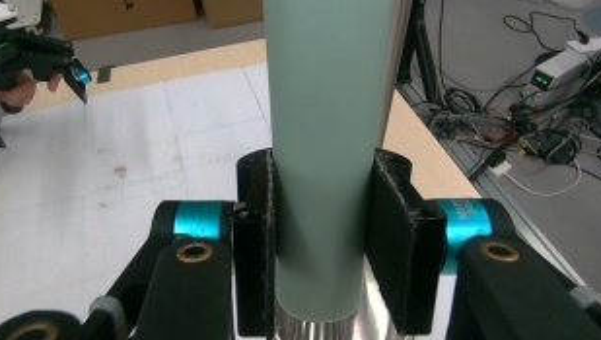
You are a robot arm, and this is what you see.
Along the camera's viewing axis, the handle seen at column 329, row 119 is 80mm out.
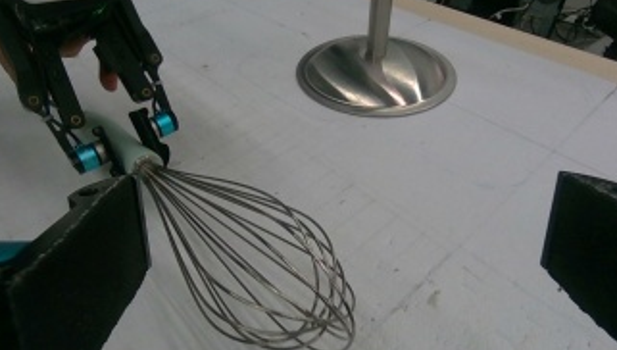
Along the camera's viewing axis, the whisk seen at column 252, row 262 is 243mm out.
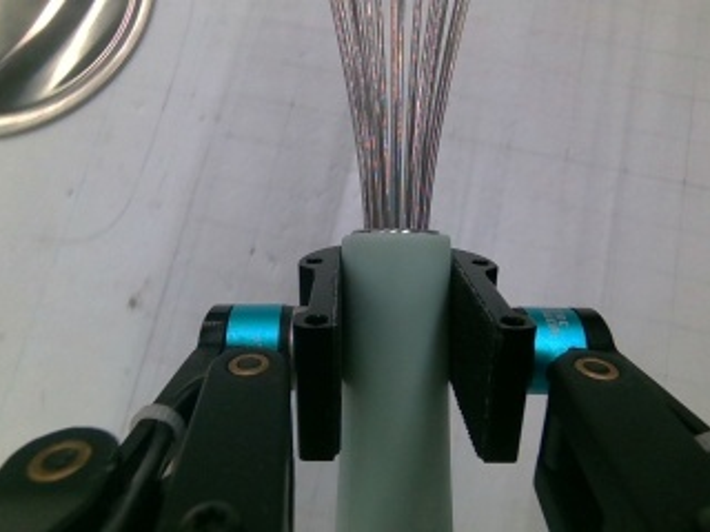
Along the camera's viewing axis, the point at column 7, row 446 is 184mm out.
